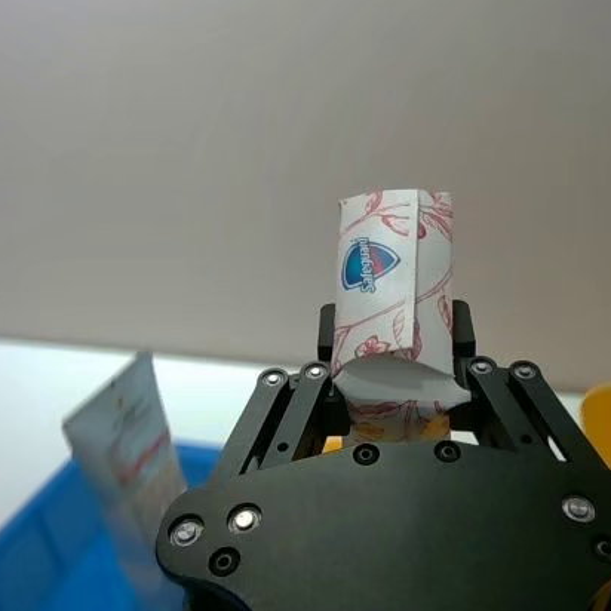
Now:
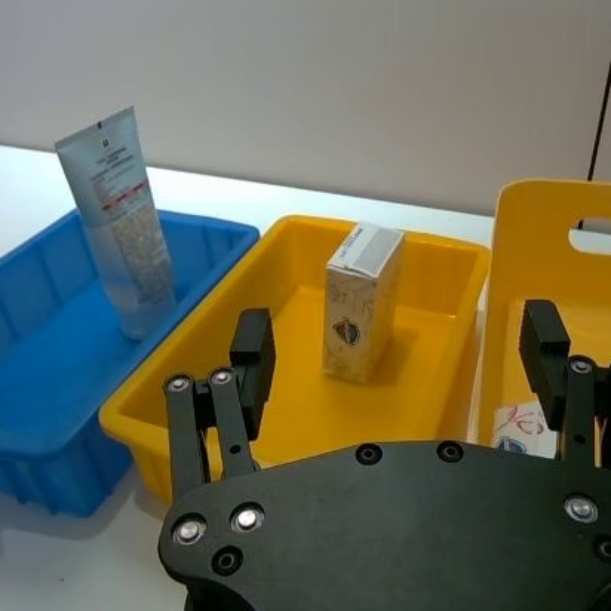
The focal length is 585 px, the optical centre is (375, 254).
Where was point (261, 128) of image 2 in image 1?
[282, 316]
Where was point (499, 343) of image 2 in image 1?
hidden
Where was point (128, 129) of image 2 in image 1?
[144, 376]
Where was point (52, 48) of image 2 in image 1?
[54, 245]
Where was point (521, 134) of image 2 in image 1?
[573, 312]
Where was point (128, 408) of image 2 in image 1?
out of view
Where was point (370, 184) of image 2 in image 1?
hidden
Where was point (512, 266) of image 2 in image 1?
hidden
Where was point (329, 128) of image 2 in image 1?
hidden
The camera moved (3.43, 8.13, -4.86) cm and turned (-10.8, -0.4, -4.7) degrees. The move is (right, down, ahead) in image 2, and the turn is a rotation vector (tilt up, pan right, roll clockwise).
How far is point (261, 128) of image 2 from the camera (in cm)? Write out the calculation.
Same point in image 1: (282, 316)
Lens distortion: small
Without the rotation = (282, 316) rotated by (10.8, 0.4, 4.7) degrees = (286, 198)
Shift in y = 198 − 128 = 70 px
Pixels from centre = 198 − 254 = -56 px
Depth = (focal length × move down − pixels from centre × move ahead) / shift = (585 × 8.13 − (-56) × (-4.86)) / 70 = (4756.05 − 272.16) / 70 = 4483.89 / 70 = 64.1 cm
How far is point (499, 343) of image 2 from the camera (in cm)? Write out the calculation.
Same point in image 1: hidden, so can't triangulate
Estimated depth ≈ 44.9 cm
